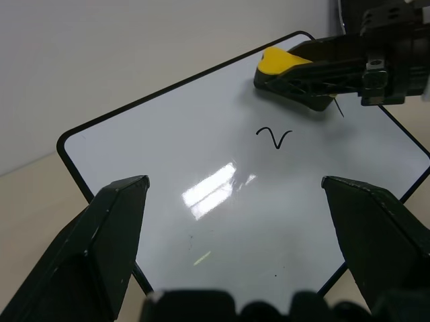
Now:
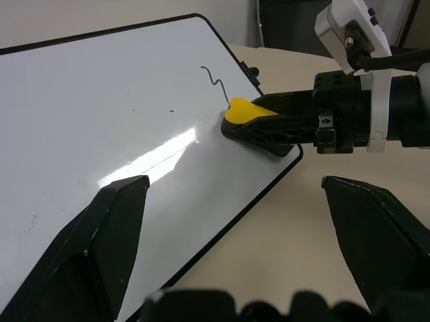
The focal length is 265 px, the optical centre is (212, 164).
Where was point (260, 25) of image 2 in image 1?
[343, 24]
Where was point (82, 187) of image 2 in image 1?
[224, 207]
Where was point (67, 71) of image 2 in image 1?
[199, 103]
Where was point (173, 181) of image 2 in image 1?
[301, 199]
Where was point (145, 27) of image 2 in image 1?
[256, 53]
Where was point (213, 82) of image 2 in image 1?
hidden
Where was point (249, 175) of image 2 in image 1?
hidden
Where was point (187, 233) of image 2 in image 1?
[320, 251]
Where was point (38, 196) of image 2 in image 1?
[191, 216]
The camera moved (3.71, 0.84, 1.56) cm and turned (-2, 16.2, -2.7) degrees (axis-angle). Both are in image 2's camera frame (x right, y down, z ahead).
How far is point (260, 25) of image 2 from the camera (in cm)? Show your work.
Match in image 1: (343, 24)
Lens distortion: too large to triangulate
Depth by eye ≈ 93.9 cm
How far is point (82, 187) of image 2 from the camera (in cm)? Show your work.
Match in image 1: (224, 207)
Lens distortion: small
Corrected for the turn = (224, 207) rotated by (2, -16.2, 2.7) degrees = (146, 197)
Parallax in x = 146 − 82 = 64 px
Pixels from centre = 146 − 212 = -66 px
Depth = (focal length × move right − pixels from centre × move ahead) / parallax = (265 × 3.71 − (-66) × 1.56) / 64 = (983.15 − (-102.96)) / 64 = 1086.11 / 64 = 17.0 cm
